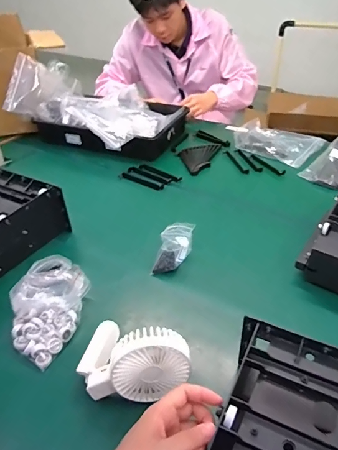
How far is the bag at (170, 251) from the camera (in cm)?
72.7
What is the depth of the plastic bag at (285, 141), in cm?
120.4
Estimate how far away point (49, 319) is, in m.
0.59
